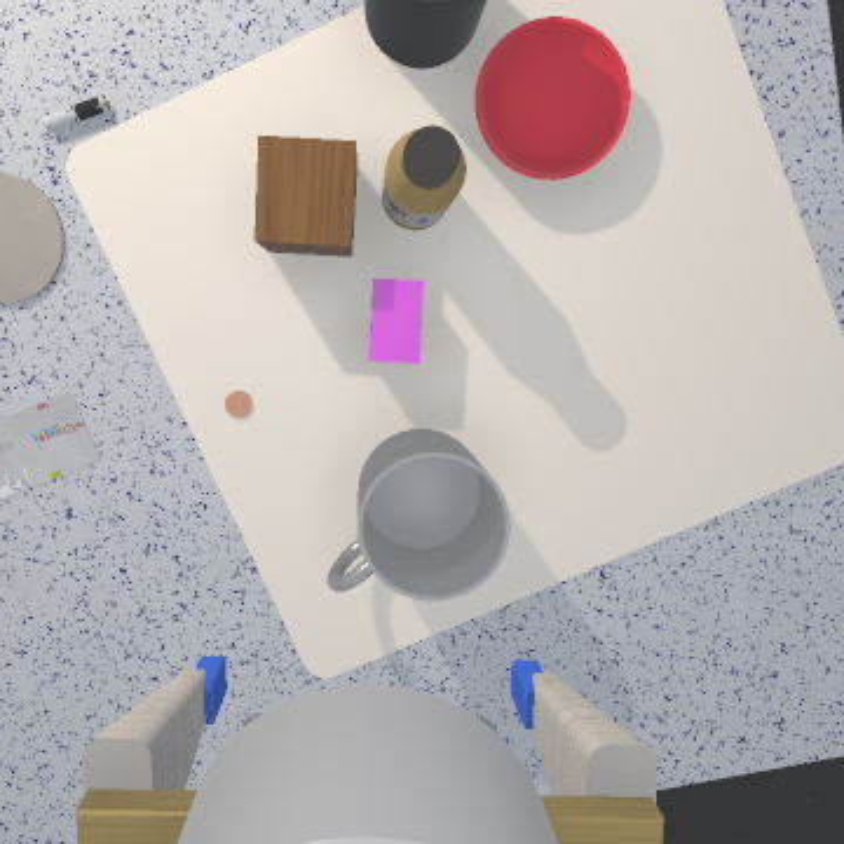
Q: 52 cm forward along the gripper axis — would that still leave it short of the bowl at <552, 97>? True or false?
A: False
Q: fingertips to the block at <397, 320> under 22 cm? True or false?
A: False
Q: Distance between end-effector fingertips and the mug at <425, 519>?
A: Estimated at 34.9 cm.
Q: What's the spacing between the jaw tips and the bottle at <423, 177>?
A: About 28.2 cm straight-line.
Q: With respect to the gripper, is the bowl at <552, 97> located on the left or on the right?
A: Right, judging by the image.
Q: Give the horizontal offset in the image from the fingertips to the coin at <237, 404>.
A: 9.4 cm left.
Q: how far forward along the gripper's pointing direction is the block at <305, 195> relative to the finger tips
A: Around 27.9 cm forward.
